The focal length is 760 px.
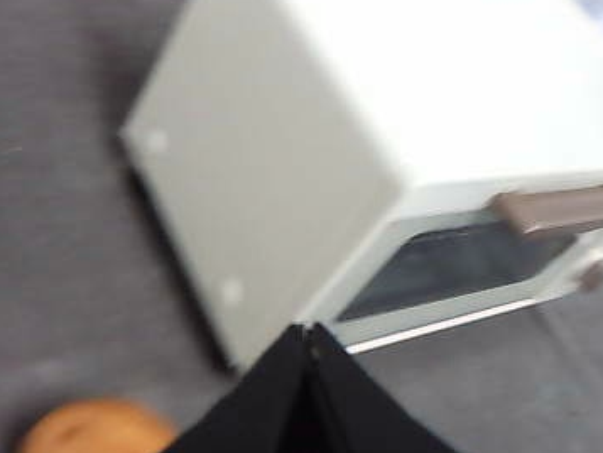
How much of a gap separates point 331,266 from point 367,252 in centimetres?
1.9

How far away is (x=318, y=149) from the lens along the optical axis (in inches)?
14.51

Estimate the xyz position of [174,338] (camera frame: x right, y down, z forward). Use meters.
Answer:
(-0.080, 0.071, 0.488)

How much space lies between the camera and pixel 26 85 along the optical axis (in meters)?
0.578

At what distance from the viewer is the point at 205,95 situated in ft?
1.424

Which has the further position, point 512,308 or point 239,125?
point 512,308

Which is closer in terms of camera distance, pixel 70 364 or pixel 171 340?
pixel 70 364

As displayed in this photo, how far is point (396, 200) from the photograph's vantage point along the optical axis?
344 mm

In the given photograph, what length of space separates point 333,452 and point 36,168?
47.7cm

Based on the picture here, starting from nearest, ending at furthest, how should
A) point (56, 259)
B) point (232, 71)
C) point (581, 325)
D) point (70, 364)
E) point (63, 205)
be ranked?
point (232, 71), point (70, 364), point (56, 259), point (63, 205), point (581, 325)

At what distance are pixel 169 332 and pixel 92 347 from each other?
2.05 inches

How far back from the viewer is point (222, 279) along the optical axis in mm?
440

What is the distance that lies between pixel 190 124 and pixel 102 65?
0.746 ft

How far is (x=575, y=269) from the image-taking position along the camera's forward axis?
2.025 feet

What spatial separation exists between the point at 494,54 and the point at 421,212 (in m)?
0.166

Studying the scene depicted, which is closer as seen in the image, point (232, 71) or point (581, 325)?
point (232, 71)

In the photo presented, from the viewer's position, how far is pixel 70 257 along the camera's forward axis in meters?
0.491

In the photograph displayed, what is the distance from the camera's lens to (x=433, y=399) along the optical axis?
55.8 centimetres

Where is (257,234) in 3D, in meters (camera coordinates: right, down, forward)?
(-0.024, 0.004, 0.411)

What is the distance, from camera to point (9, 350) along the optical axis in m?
0.429

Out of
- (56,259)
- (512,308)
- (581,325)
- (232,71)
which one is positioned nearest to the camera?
(232,71)

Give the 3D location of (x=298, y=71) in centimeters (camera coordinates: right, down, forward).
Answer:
(-0.2, -7.6, 37.5)

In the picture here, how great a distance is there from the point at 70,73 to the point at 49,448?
0.347 meters
